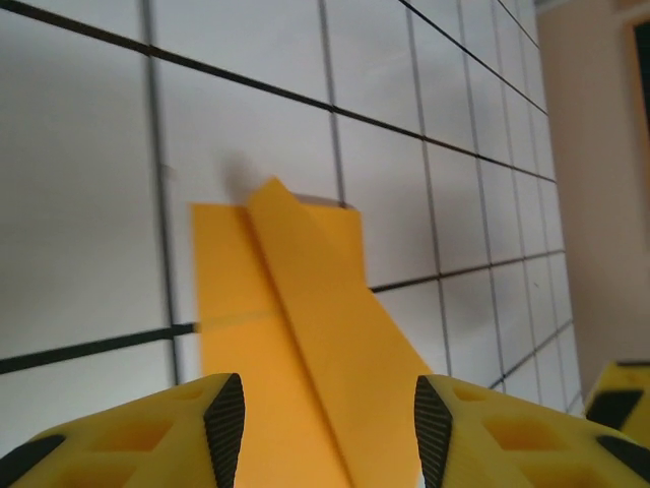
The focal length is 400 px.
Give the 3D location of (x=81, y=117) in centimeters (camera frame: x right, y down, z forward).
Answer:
(-7.5, -4.0, 12.4)

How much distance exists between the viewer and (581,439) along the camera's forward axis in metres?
0.062

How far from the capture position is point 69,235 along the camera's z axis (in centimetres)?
11.8

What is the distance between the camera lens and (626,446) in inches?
2.38

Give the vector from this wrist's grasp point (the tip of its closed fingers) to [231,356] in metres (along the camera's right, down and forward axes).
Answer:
(-0.037, 0.008, 0.061)

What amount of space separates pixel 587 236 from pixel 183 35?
2.121 ft

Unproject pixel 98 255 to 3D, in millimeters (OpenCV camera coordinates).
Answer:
(-70, 3, 123)

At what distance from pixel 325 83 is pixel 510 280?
0.284 meters

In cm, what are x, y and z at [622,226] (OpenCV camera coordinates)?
(43.7, -3.0, 58.2)

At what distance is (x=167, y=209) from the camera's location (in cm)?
14.2

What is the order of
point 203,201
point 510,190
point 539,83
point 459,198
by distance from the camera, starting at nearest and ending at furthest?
point 203,201 < point 459,198 < point 510,190 < point 539,83

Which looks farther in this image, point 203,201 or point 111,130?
point 203,201

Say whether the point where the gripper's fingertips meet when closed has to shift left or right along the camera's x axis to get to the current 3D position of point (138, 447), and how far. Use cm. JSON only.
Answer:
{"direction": "left", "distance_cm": 3.5}

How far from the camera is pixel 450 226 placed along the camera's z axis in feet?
1.009

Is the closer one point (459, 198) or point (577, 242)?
point (459, 198)

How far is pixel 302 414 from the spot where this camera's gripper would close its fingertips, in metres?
0.094

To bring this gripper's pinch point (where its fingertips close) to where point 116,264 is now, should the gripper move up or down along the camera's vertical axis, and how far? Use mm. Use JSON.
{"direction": "up", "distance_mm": 28}

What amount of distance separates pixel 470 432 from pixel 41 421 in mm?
112

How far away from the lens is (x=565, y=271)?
1.867 feet

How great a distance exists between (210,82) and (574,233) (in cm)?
62.9

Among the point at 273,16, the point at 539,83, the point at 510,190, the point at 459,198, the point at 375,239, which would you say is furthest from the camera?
the point at 539,83

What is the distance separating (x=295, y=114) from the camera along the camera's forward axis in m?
0.194

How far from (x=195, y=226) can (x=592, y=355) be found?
2.192 ft

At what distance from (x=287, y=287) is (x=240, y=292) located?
0.067 feet

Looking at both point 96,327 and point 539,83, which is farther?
point 539,83

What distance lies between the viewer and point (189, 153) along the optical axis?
0.493 ft

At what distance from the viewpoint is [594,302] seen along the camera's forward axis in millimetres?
602
